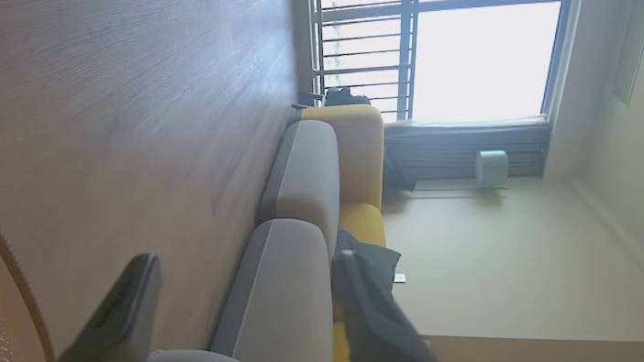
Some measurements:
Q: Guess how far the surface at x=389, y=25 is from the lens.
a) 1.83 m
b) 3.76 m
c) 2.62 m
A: b
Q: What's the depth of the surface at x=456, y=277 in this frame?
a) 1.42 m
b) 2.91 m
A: b
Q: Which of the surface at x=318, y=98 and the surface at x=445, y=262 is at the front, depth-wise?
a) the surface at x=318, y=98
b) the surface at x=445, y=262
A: b
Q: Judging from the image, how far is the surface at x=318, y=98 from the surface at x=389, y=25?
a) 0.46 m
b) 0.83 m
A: b
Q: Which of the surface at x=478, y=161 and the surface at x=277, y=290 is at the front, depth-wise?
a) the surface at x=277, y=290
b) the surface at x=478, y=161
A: a
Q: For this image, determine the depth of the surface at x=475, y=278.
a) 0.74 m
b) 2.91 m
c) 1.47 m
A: b
